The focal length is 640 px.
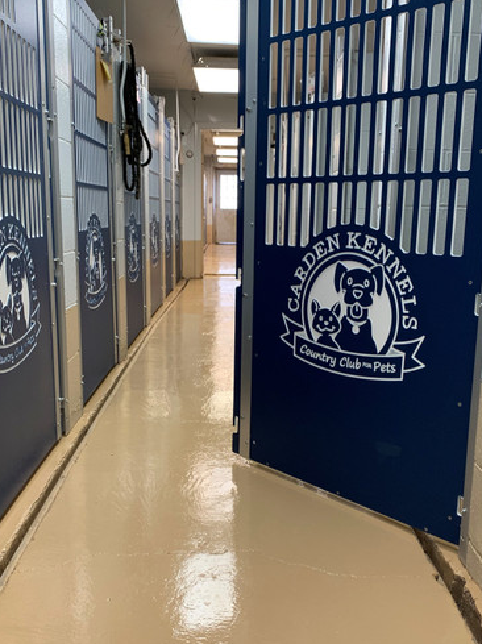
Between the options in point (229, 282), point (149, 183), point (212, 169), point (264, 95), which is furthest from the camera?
point (212, 169)

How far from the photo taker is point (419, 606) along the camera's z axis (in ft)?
5.96

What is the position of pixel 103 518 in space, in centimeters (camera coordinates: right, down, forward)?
(-51, 72, 234)

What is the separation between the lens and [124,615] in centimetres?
176

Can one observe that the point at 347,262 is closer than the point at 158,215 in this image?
Yes

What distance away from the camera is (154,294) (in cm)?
665

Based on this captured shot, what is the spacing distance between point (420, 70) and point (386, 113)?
17 cm

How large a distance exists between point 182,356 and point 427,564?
3.12 m

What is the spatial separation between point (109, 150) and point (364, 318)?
2634 millimetres

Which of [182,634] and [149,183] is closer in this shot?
[182,634]

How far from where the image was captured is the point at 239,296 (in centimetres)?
279

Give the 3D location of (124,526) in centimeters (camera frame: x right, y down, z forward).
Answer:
(-42, 73, 228)

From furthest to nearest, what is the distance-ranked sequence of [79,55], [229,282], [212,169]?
[212,169]
[229,282]
[79,55]

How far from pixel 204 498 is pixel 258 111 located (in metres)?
1.56

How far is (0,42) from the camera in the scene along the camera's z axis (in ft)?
7.80

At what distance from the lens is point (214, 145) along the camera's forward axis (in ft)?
48.1

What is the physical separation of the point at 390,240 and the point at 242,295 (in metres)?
0.76

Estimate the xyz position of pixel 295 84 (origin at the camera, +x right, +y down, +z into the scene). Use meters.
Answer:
(0.21, -0.90, 2.48)

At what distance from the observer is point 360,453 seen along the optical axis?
2394 millimetres

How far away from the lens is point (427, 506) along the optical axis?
2.18 meters

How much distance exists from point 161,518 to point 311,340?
88cm

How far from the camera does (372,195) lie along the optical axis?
225 cm

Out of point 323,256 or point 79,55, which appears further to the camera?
point 79,55
